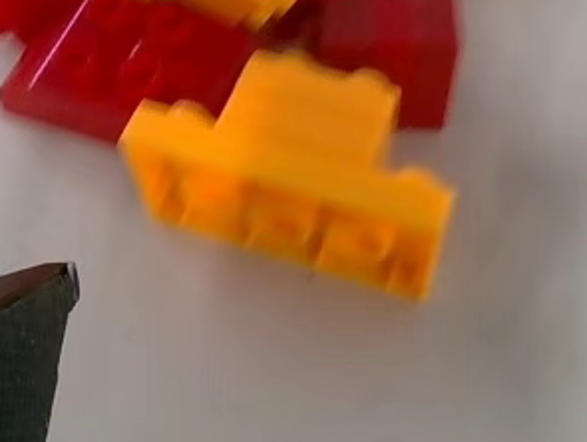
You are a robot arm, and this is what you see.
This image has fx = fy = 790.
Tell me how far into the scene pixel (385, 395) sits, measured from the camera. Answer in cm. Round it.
14
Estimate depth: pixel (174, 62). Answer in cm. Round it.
15
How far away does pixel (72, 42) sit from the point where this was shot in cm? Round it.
16
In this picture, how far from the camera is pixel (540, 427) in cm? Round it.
13
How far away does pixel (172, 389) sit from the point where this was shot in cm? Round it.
14
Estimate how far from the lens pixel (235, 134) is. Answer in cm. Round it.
13
